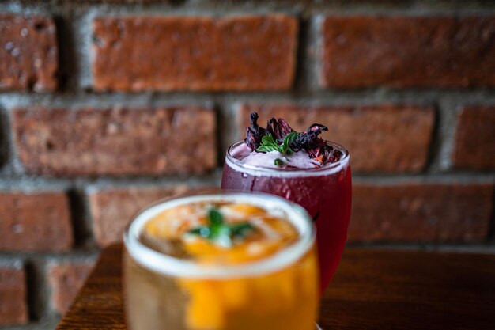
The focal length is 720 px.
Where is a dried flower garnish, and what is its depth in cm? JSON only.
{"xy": [289, 140], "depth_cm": 45.6}
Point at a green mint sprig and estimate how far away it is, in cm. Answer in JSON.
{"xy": [222, 229], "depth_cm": 34.5}
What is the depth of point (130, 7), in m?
0.64
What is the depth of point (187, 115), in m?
0.67
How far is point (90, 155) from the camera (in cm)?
68.2
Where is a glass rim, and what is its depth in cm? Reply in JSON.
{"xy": [223, 270], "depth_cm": 32.4}
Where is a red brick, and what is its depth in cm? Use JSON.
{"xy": [194, 52], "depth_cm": 65.4}
